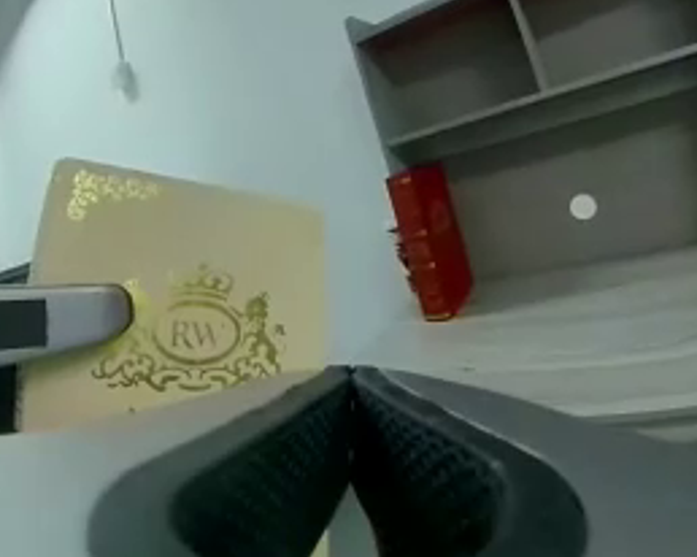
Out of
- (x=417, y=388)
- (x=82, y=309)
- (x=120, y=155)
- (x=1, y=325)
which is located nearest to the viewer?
(x=417, y=388)

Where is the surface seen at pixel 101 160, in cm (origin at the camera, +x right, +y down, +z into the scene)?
(-102.0, -43.0, 148.7)

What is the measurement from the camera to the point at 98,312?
168mm

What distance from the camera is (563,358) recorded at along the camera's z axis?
49.6 centimetres

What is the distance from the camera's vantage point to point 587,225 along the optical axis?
707 millimetres

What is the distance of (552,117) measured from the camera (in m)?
0.646

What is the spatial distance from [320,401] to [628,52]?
2.545 feet

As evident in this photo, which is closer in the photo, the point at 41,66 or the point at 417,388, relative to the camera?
the point at 417,388

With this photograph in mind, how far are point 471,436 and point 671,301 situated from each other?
597 millimetres

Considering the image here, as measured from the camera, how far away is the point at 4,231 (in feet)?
8.423

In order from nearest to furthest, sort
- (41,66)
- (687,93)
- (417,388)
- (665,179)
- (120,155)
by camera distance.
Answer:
(417,388), (687,93), (665,179), (120,155), (41,66)

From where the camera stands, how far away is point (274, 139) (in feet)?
3.304

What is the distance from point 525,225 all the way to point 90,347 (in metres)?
0.767

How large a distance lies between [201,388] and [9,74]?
2.879m

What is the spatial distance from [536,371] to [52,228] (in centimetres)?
51.3

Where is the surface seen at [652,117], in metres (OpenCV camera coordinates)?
(0.535, -0.251, 0.568)

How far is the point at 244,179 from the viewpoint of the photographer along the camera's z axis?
43.60 inches

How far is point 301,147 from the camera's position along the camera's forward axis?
0.974 metres

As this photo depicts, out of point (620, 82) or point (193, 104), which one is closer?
point (620, 82)

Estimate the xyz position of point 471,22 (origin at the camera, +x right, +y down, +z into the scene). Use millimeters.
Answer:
(241, -483, 660)

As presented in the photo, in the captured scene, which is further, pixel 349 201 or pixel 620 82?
pixel 349 201

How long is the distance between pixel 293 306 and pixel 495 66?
0.684 m

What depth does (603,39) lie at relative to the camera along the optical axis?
1.823ft
